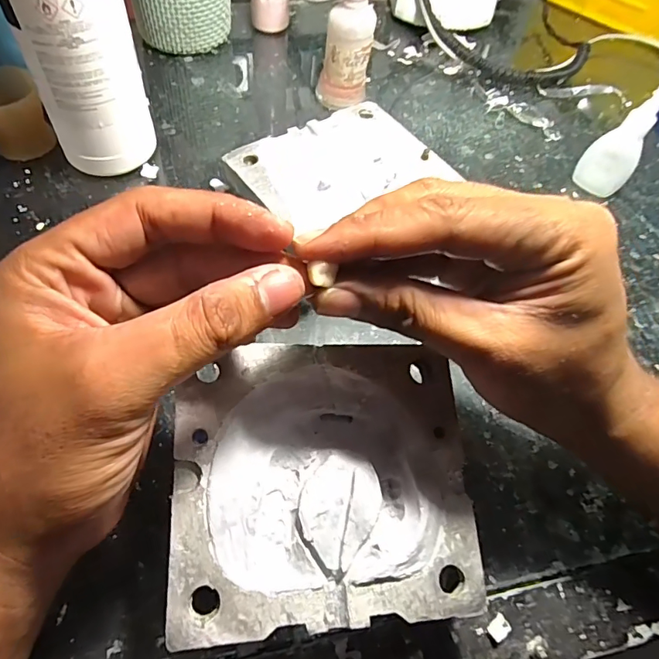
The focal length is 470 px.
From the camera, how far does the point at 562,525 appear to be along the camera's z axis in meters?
0.248

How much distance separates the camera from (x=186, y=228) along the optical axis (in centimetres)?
14.7

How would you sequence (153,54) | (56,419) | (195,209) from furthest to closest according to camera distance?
(153,54) → (195,209) → (56,419)

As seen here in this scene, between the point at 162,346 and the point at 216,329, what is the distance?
0.052 feet

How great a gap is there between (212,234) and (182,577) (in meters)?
0.125

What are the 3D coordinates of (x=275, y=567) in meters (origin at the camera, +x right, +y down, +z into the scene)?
(-0.021, 0.092, 0.180)

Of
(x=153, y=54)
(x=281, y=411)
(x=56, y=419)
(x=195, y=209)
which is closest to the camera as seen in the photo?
(x=56, y=419)

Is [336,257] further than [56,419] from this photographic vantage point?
Yes

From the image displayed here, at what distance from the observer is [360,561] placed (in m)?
0.186

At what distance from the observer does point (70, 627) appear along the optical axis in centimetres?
19.7

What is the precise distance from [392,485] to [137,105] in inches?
11.77

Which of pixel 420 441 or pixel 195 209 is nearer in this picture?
pixel 195 209

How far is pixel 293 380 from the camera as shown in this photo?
0.663 feet

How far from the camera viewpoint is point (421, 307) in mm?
159

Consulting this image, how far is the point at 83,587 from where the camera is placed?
20.3 cm

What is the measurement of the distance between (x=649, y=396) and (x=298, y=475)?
0.139 meters

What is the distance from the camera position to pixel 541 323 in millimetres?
159

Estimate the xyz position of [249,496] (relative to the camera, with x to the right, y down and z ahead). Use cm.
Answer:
(-3.2, 6.5, 18.1)

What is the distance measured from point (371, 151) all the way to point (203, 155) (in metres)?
0.135

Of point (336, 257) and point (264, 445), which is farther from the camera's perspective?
point (264, 445)

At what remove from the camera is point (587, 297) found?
156 millimetres

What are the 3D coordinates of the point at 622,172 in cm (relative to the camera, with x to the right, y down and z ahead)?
(21.5, -11.7, 36.2)

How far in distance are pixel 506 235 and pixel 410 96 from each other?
33.5 centimetres
